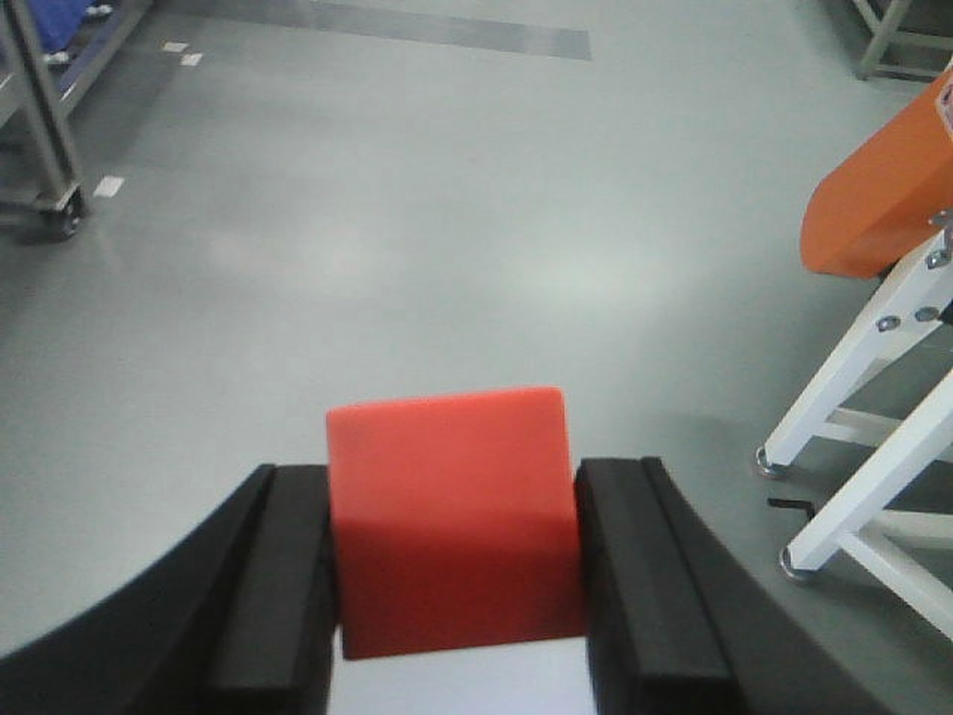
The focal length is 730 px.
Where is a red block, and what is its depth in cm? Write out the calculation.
Pixel: (454, 502)
Opposite edges: (442, 397), (466, 646)
Apparent span = sqrt((466 - 442)**2 + (646 - 397)**2) = 250 px
Actual span ~ 4.1 cm
Depth = focal length * actual span / apparent span = 730 * 4.1 / 250 = 12.0 cm
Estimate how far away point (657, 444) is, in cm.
135.6
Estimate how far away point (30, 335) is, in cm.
135.4
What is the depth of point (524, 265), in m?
1.637
